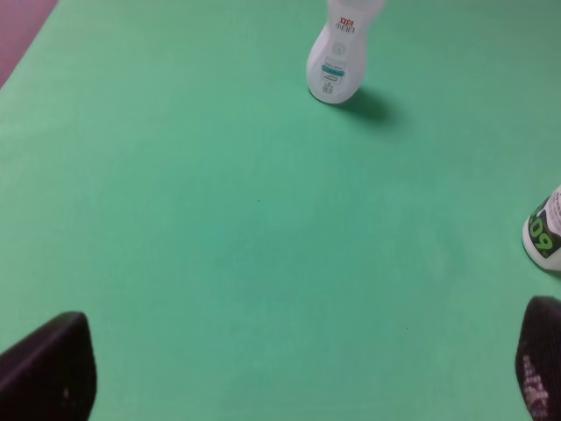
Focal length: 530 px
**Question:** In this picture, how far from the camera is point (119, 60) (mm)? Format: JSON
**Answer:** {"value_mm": 458}

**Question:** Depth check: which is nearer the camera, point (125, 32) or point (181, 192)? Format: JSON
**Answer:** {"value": "point (181, 192)"}

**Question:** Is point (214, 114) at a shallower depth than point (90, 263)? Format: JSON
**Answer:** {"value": false}

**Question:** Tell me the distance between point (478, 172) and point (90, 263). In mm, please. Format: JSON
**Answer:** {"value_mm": 314}

